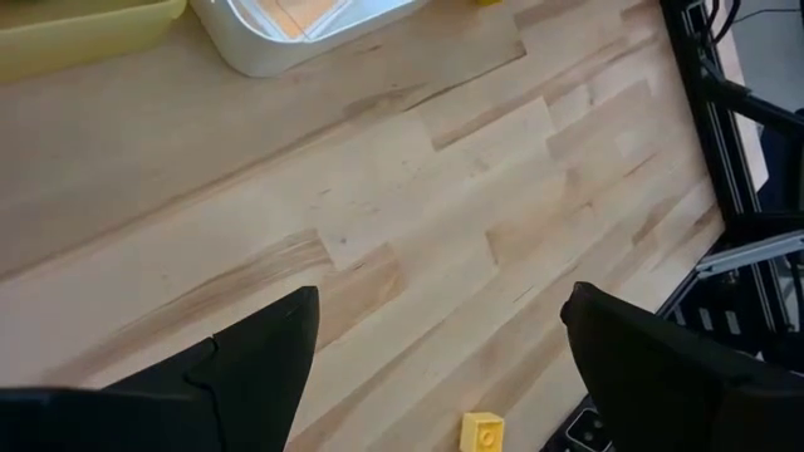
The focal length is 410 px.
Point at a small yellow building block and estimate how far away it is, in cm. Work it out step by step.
Pixel: (484, 425)
Endpoints: (461, 432), (503, 432)
Span in the image = 503 - 461 = 42 px
Physical span: about 3.6 cm
Depth = focal length * physical span / span in the image = 410 * 3.6 / 42 = 35.1 cm
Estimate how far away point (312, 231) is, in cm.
30.3
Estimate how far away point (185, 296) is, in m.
0.261
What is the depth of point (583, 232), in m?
0.456
